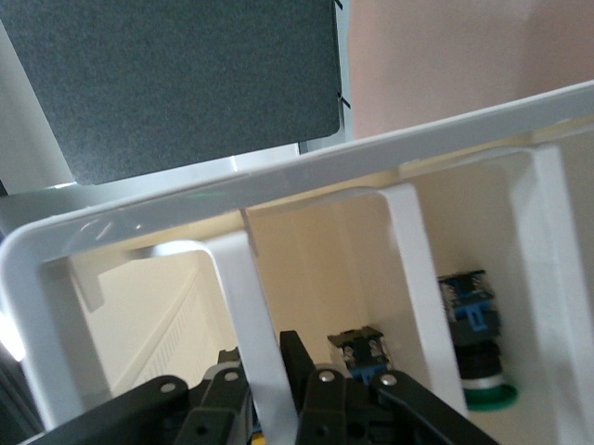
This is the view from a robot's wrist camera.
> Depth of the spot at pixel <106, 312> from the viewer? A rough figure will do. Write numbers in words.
six inches
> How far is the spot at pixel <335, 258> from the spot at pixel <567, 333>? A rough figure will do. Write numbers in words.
five inches
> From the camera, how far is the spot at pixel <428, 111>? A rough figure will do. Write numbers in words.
fifteen inches
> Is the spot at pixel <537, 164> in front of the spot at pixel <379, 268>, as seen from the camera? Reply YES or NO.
YES
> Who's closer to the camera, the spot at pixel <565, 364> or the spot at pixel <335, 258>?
the spot at pixel <565, 364>
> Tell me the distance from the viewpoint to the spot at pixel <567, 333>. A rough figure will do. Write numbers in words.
six inches
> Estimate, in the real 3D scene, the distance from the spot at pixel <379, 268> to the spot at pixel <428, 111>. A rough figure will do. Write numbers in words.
eleven inches
